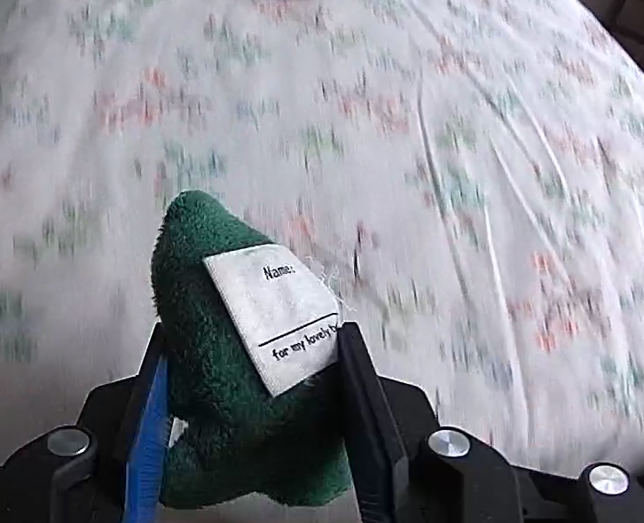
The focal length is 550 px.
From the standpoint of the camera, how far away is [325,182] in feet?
0.80

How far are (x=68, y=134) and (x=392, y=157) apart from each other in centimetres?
15.6

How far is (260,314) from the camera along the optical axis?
0.11 metres

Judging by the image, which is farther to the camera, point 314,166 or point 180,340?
point 314,166

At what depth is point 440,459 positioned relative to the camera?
7.5cm

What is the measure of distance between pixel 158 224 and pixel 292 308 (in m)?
0.11

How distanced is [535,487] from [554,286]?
180mm

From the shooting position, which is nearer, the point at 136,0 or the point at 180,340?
the point at 180,340

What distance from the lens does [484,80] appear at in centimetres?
34.2

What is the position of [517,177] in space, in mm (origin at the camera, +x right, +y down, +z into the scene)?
(108, -43, 284)

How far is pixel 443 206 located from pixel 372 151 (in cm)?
4.5

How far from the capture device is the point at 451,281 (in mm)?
227

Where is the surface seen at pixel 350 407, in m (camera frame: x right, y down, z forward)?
(0.006, 0.027, 0.098)

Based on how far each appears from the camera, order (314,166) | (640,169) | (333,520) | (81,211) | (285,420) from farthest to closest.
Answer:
(640,169)
(314,166)
(81,211)
(333,520)
(285,420)

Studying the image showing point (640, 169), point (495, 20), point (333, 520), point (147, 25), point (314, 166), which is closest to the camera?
point (333, 520)

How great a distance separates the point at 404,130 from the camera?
0.28m

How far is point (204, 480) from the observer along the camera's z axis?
3.99 inches

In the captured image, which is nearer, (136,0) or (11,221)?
(11,221)

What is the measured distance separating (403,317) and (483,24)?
0.30 m

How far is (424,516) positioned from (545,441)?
0.472 feet

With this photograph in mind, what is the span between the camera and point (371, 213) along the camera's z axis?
0.24m

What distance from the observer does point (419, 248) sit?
234 mm

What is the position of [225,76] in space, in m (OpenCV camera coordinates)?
(-0.050, -0.098, 0.276)
